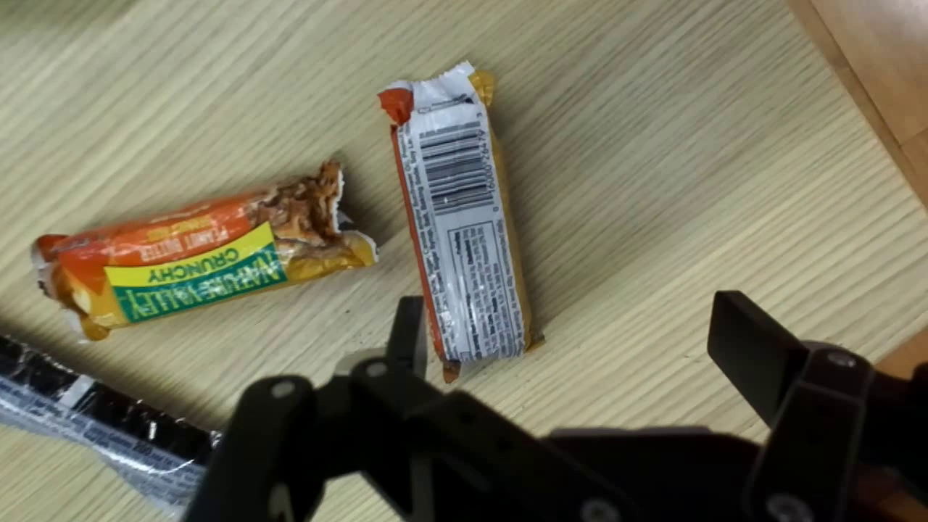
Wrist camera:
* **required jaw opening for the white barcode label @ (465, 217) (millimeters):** 34
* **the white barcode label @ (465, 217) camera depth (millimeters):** 203
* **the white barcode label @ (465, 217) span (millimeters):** 102
